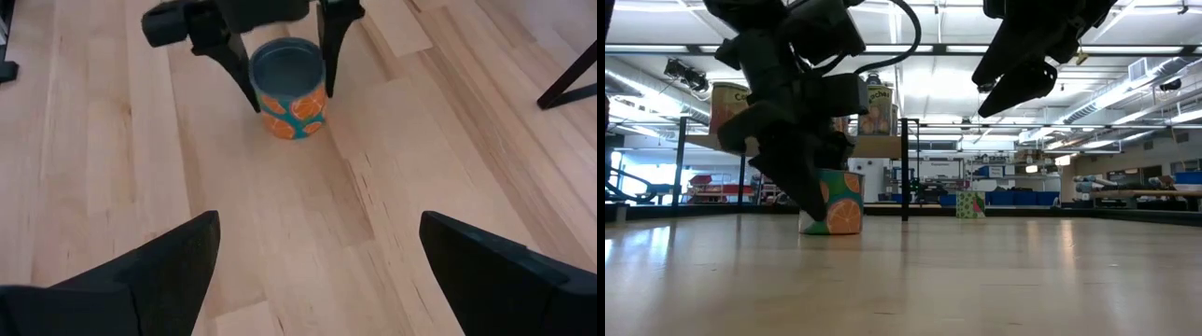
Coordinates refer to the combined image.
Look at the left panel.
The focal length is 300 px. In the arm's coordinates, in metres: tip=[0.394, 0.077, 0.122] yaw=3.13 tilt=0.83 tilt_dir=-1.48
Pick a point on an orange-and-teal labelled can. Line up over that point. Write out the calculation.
Orange-and-teal labelled can: pixel (291, 90)
Going straight down, the gripper lands at: (331, 275)
Offset right in the picture ≈ -0.025 m
Offset up in the picture ≈ 0.131 m
Picture right, in the arm's axes = (cos(yaw), sin(yaw)) = (cos(3.13), sin(3.13)) = (-1.000, 0.012)
Picture up, in the arm's axes = (-sin(yaw), cos(yaw)) = (-0.012, -1.000)
Move = offset right × picture right + offset up × picture up = -0.025 × (-1.000, 0.012) + 0.131 × (-0.012, -1.000) = (0.023, -0.131) m
New position = tip + move = (0.394, 0.077) + (0.023, -0.131) = (0.417, -0.054) m
Distance to move = √(0.023² + (-0.131)²) = 0.133 m
Lined up before the move (within 0.02 m)? 0.133 ≥ 0.02, so no
